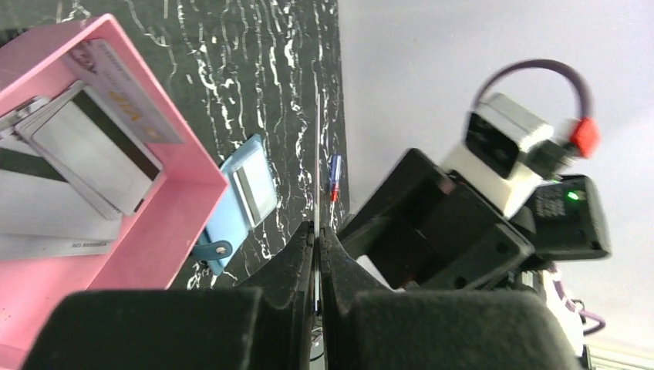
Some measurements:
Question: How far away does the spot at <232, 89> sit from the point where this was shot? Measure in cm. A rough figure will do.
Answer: 39 centimetres.

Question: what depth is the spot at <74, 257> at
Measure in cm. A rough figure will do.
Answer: 24 centimetres.

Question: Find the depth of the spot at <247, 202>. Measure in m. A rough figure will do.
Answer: 0.42 metres.

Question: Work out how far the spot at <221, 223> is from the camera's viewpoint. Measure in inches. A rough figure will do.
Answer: 15 inches.

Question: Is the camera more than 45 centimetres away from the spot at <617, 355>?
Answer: Yes.

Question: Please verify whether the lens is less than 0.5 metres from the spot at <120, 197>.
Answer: Yes.

